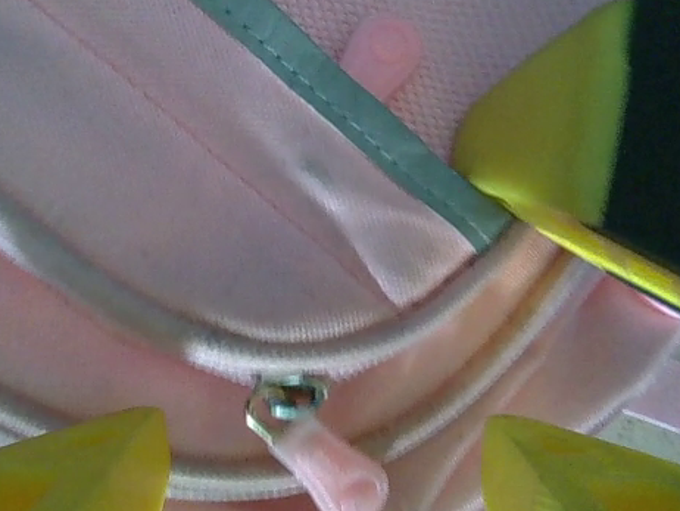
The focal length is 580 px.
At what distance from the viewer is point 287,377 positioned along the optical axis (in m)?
0.098

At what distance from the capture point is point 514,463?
8.1 cm

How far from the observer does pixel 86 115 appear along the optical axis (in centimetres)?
9.3

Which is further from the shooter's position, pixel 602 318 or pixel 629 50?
pixel 602 318

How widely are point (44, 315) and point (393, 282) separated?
0.198 feet

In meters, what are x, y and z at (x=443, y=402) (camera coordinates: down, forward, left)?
(0.029, 0.115, -0.020)

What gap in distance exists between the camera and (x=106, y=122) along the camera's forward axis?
9.4 centimetres

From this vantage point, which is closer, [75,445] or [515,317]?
[75,445]

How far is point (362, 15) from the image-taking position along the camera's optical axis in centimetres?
10.3

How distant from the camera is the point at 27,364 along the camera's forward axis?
0.094 m

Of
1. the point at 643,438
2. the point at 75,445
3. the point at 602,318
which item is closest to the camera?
the point at 75,445

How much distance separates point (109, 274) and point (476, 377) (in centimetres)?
7.2

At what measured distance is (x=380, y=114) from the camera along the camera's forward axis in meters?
0.096

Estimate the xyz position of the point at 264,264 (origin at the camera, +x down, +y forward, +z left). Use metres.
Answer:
(0.001, 0.100, 0.013)

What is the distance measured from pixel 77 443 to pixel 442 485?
0.249 ft

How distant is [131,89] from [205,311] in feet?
0.131

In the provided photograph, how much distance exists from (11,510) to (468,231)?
8.0 cm

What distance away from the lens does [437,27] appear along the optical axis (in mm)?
107

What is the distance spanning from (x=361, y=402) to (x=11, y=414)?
0.060 m

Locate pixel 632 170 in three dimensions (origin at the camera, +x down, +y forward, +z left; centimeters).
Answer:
(-1.1, 7.7, -3.9)

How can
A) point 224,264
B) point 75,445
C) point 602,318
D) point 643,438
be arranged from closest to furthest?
point 75,445 < point 224,264 < point 602,318 < point 643,438

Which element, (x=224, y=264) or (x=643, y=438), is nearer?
(x=224, y=264)

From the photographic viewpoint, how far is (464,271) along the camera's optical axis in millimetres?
104
